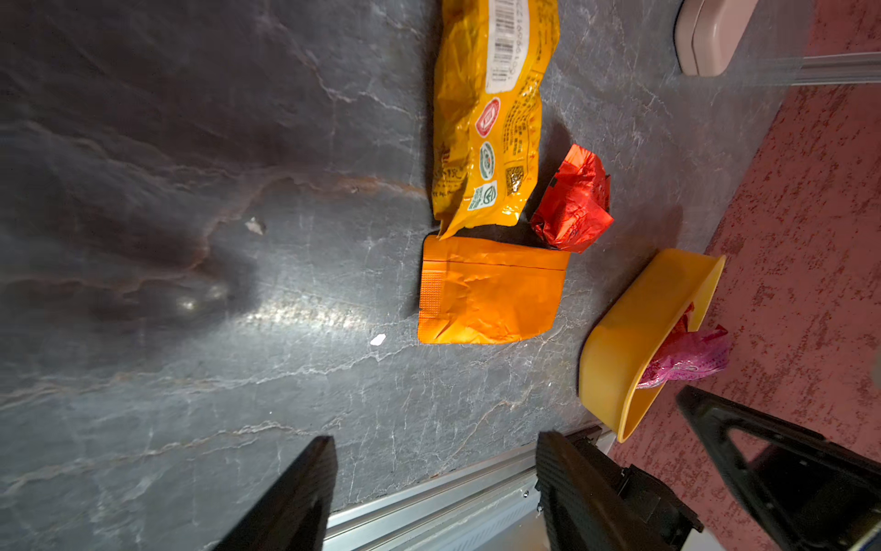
Distance between end-effector fingertips and the shallow mustard-yellow plastic storage box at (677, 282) in centimeters? Roughly is fine.

39

